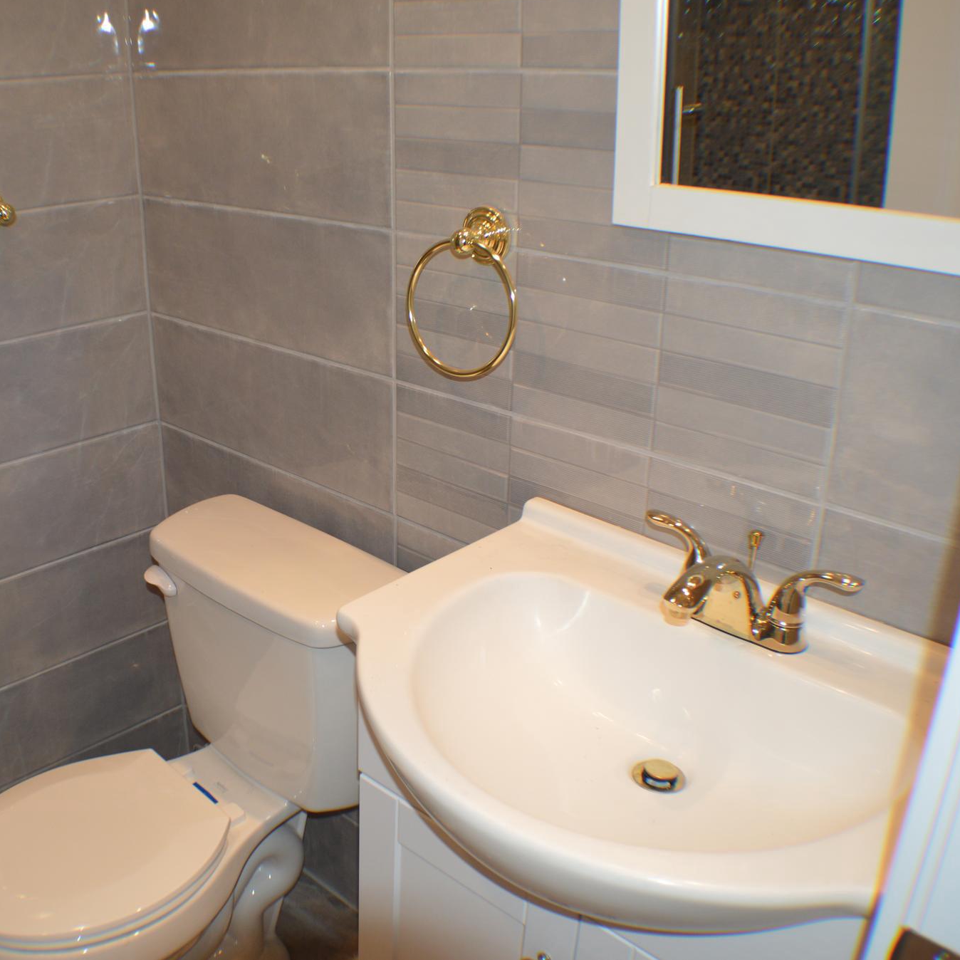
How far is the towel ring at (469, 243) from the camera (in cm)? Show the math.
Opposite edges: (468, 211), (482, 379)
Real size ≈ 19.5 cm
Apparent size = √((482 - 468)² + (379 - 211)²) = 169 px
Focal length ≈ 1330 px
Depth = focal length × real size / apparent size = 1330 × 19.5 / 169 = 153.5 cm
